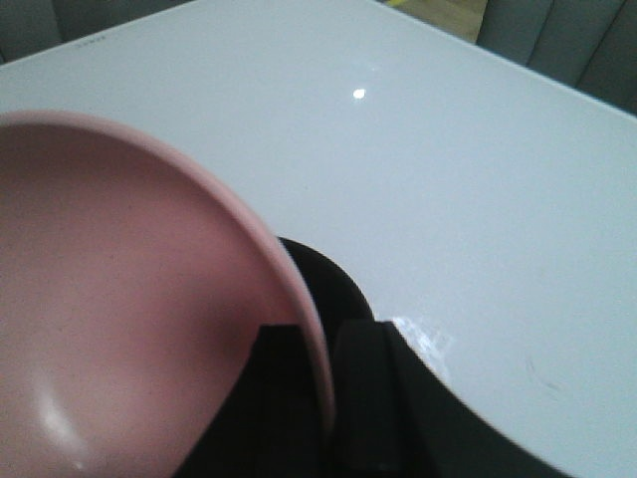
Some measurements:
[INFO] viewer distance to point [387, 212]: 46.9 cm
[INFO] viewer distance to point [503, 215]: 47.2 cm
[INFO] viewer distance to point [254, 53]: 64.8 cm
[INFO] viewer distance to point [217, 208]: 14.4 cm
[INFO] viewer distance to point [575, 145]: 54.4 cm
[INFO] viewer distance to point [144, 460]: 16.0 cm
